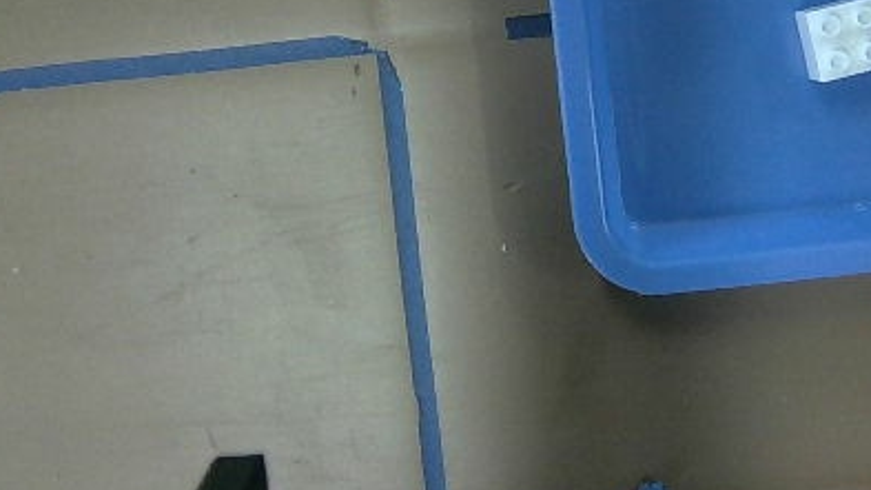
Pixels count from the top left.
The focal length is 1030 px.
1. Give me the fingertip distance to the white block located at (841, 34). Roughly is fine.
34 cm
